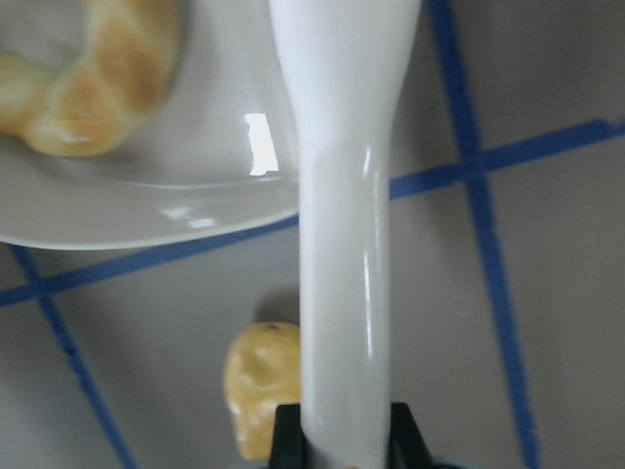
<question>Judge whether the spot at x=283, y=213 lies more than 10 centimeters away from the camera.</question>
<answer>Yes</answer>
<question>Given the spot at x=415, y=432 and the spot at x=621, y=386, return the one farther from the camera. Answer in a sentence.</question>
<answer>That would be the spot at x=621, y=386.</answer>
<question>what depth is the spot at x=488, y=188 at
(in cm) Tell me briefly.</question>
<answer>About 23.4 centimeters from the camera.</answer>
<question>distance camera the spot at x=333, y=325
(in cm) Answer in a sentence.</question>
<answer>The camera is 13.1 centimeters from the spot at x=333, y=325.</answer>
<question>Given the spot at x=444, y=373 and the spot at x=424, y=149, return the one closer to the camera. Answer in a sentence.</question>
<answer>Pretty sure it's the spot at x=424, y=149.</answer>
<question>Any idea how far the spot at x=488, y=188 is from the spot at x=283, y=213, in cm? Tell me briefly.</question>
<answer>Somewhere around 9.3 centimeters.</answer>
